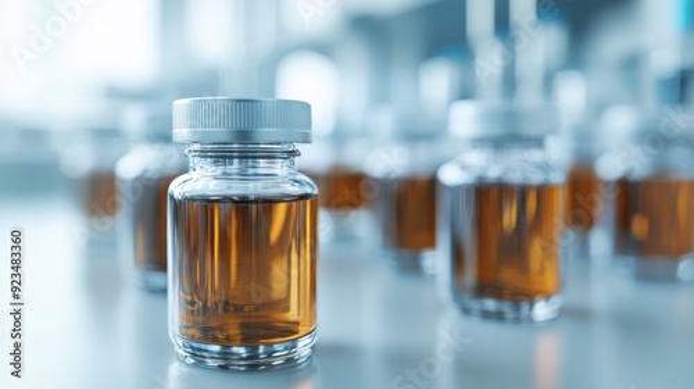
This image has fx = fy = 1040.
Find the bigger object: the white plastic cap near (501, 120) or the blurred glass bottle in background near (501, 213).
the blurred glass bottle in background

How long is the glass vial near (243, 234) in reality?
66mm

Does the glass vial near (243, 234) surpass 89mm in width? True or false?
false

